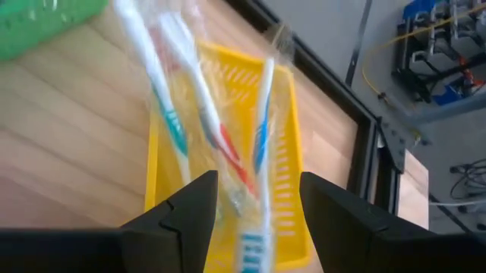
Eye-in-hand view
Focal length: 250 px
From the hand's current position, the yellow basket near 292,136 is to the right.
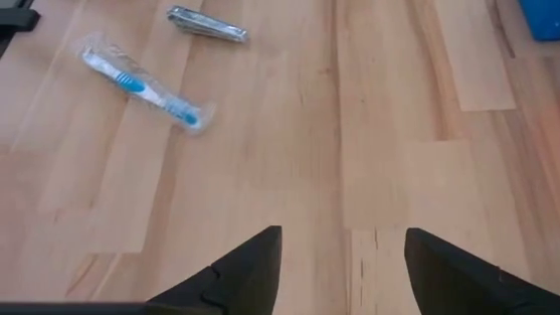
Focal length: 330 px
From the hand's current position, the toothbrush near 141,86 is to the left.
